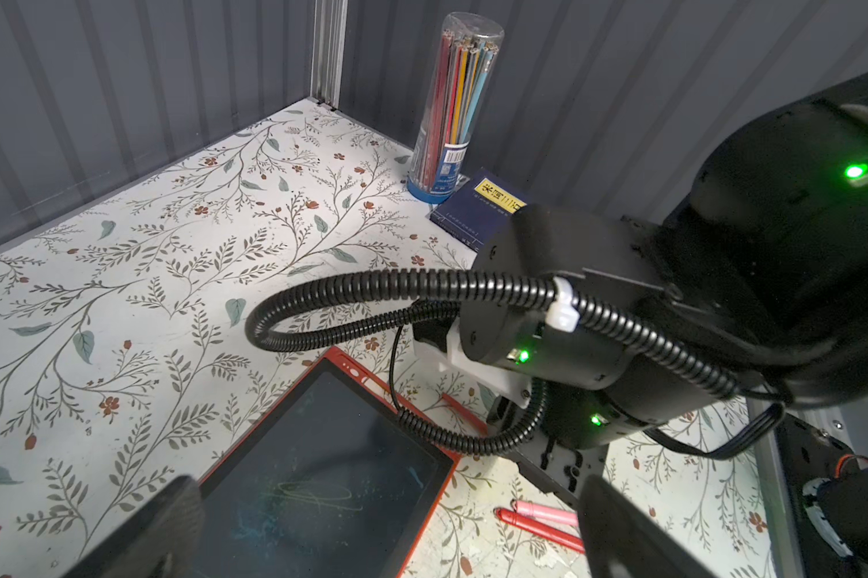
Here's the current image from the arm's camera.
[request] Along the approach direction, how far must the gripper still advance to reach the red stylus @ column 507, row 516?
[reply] 0.123 meters from the fingertips.
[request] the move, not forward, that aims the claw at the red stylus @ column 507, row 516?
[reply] Slide 0.092 meters right and 0.199 meters down.
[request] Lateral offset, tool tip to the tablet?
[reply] 0.045 meters left.
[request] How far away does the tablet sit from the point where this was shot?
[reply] The depth is 0.280 meters.
